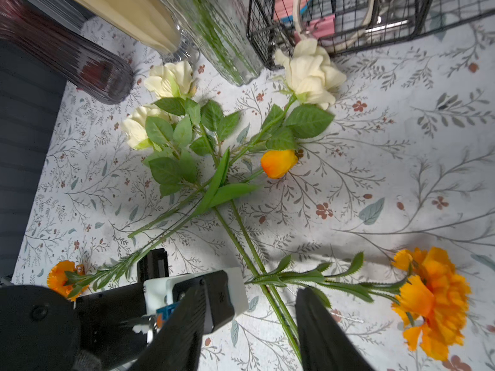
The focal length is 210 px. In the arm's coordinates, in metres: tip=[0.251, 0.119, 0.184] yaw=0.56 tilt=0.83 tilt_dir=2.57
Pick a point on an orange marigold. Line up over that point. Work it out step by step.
Orange marigold: pixel (431, 300)
Where the gripper would land: (317, 261)
Offset right in the picture ≈ 0.089 m
Offset up in the picture ≈ -0.016 m
Picture right, in the arm's axes = (cos(yaw), sin(yaw)) = (cos(0.56), sin(0.56)) = (0.847, 0.531)
Picture up, in the arm's axes = (-sin(yaw), cos(yaw)) = (-0.531, 0.847)
Move = offset right · picture right + offset up · picture up = 0.089 · (0.847, 0.531) + (-0.016) · (-0.531, 0.847) = (0.084, 0.034) m
Target = tip + move = (0.251, 0.119) + (0.084, 0.034) = (0.335, 0.153) m
Length of the move = √(0.084² + 0.034²) = 0.091 m
Already lined up (within 0.02 m)? 0.091 ≥ 0.02, so no
